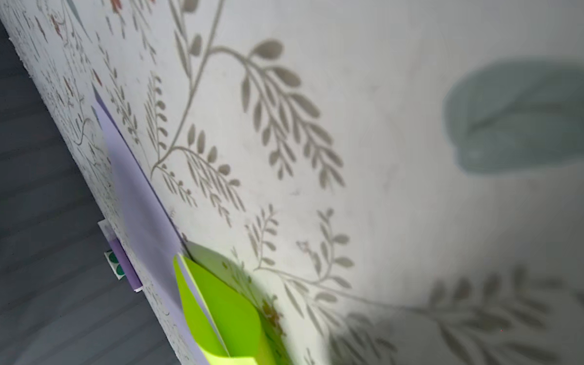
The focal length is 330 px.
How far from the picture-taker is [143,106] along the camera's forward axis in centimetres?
13.8

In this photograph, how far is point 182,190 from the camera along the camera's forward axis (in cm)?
14.3

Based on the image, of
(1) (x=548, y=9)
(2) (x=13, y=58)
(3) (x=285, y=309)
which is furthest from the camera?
(2) (x=13, y=58)

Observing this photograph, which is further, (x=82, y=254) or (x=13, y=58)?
(x=82, y=254)

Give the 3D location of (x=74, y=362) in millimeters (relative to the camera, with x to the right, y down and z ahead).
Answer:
(-424, 334, 684)

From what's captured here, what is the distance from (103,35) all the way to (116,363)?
0.773 m

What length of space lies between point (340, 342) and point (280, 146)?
0.160ft

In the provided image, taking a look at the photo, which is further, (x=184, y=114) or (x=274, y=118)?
(x=184, y=114)

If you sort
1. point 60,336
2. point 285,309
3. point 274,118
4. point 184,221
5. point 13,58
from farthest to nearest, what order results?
1. point 60,336
2. point 13,58
3. point 184,221
4. point 285,309
5. point 274,118

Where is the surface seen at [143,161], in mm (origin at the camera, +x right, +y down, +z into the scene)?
(-74, -9, 178)

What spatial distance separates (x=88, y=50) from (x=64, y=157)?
1.911ft

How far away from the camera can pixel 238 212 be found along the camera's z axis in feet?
0.335

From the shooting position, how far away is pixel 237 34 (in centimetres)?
6.6

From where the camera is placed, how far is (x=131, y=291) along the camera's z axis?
0.732 m

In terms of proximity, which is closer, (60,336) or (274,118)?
(274,118)

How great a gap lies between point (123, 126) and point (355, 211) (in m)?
0.163

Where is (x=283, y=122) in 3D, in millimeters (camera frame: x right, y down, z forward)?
(-1, -11, 64)

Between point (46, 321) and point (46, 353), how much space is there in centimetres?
5.7

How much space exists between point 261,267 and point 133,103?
8.9 centimetres

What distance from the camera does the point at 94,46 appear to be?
6.38 inches

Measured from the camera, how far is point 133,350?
0.742 m

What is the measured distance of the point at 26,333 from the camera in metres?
0.642

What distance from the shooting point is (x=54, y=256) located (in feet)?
2.168
